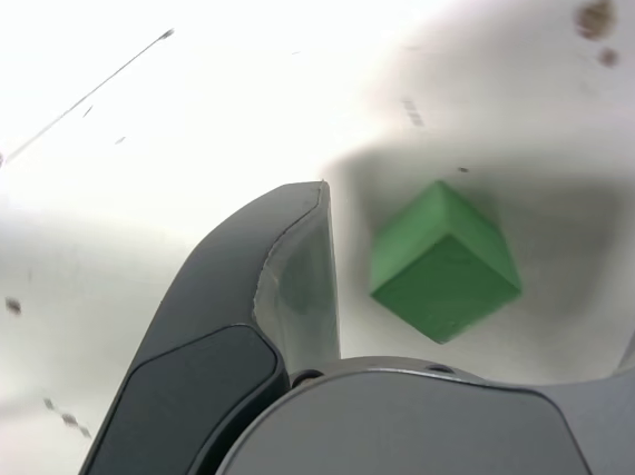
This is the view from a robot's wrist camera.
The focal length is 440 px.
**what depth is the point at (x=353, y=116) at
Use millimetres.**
167 mm

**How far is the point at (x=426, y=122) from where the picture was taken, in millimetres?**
164 mm

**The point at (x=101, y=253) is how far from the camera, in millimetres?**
227 mm

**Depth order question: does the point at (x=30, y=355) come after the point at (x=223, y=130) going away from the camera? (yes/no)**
Yes

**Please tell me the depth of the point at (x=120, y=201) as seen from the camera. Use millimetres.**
206 mm

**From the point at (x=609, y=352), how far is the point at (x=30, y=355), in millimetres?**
346 mm

